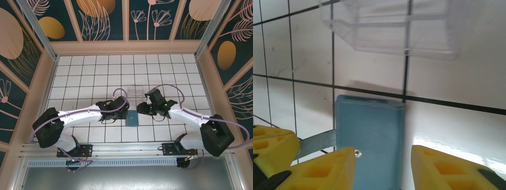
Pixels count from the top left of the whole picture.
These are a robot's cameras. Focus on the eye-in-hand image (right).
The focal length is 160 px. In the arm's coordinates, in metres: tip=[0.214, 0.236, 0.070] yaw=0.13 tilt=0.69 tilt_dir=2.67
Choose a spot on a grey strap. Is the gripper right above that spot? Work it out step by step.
Grey strap: at (316, 144)
Going straight down, the gripper lands at: (419, 128)
Error right in the image ≈ -0.093 m
Error up in the image ≈ -0.019 m
Image right, in the arm's axes = (cos(yaw), sin(yaw)) = (cos(0.13), sin(0.13)) = (0.992, 0.130)
Image up, in the arm's axes = (-sin(yaw), cos(yaw)) = (-0.130, 0.992)
Move = error right * image right + error up * image up = -0.093 * (0.992, 0.130) + (-0.019) * (-0.130, 0.992) = (-0.090, -0.031) m
Goal = tip + move = (0.214, 0.236) + (-0.090, -0.031) = (0.124, 0.205) m
Length of the move = sqrt((-0.090)^2 + (-0.031)^2) = 0.095 m
Lined up (within 0.02 m)? 0.095 >= 0.02, so no
